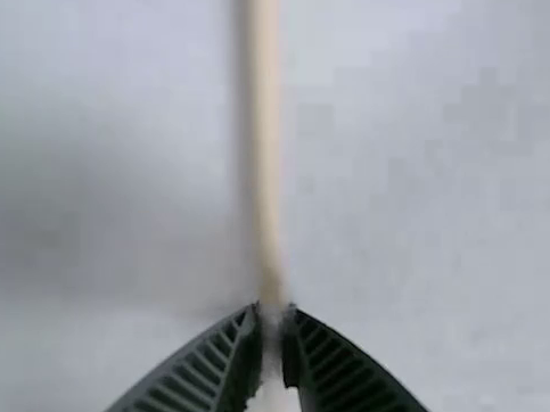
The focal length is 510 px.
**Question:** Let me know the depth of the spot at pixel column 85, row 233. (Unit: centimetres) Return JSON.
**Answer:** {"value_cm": 14.9}

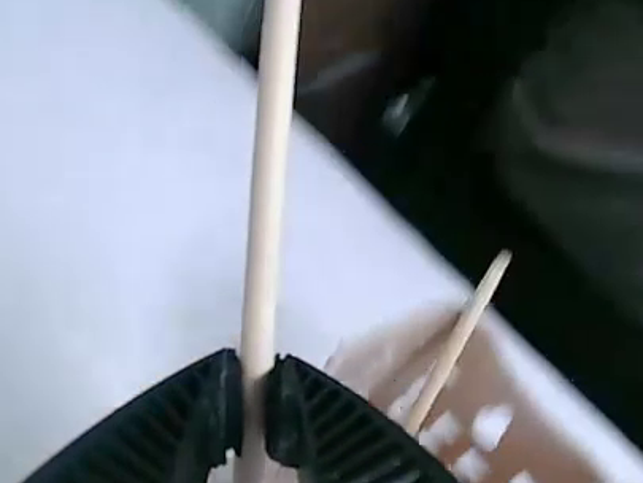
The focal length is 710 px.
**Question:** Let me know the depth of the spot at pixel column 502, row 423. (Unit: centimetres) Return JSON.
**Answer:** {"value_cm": 25.9}

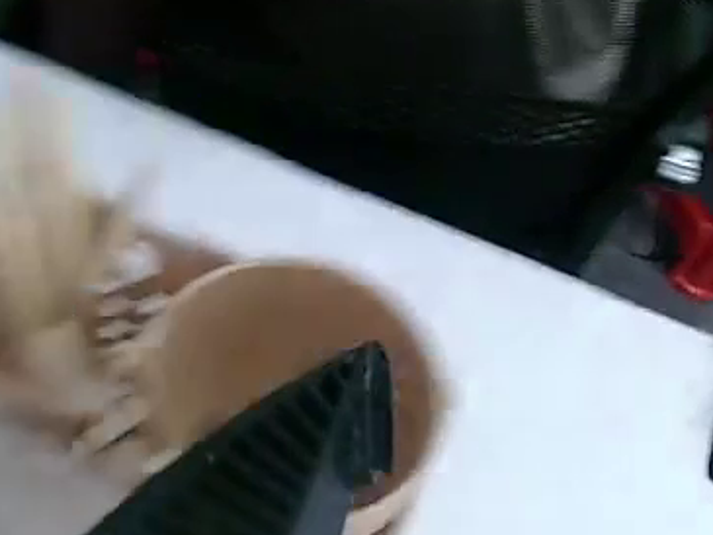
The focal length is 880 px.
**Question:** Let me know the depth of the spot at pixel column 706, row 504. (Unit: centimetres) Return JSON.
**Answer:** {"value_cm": 42.1}

